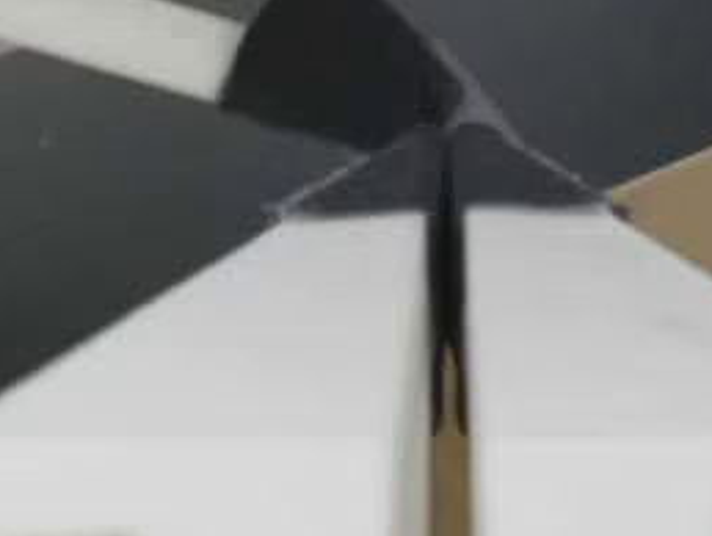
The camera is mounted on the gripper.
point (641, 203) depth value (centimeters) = 23.7
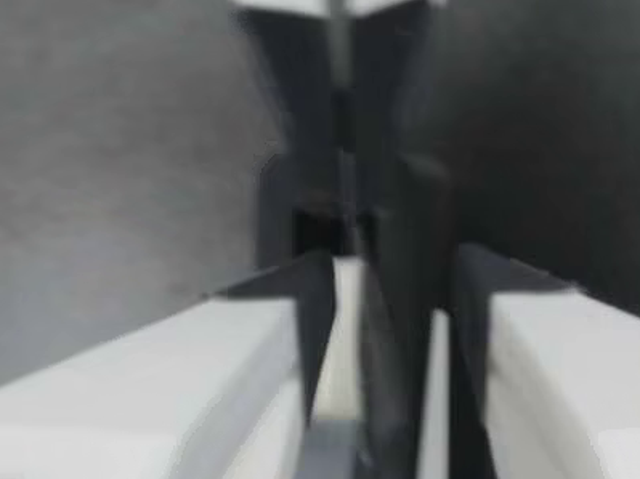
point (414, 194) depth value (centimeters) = 34.9
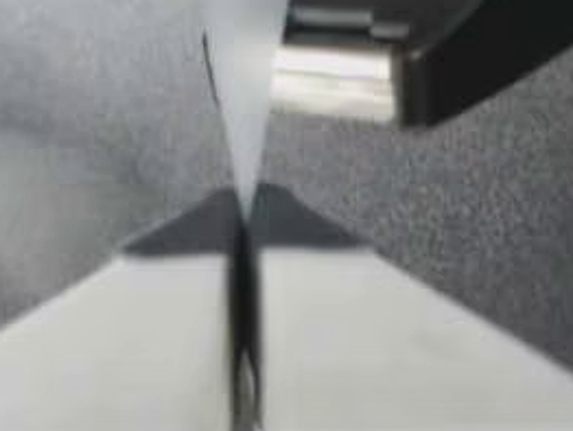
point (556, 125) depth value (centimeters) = 22.8
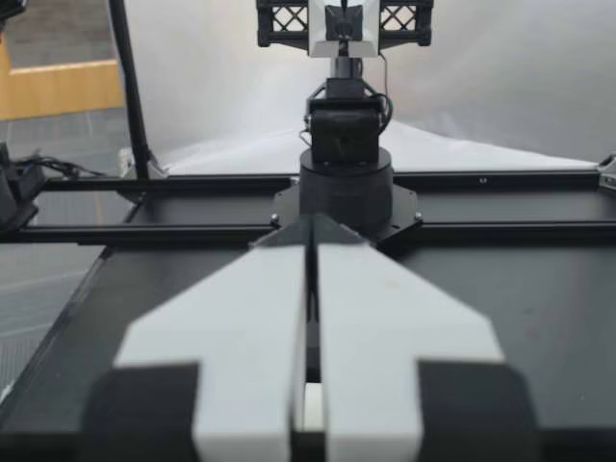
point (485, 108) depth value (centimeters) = 114.0
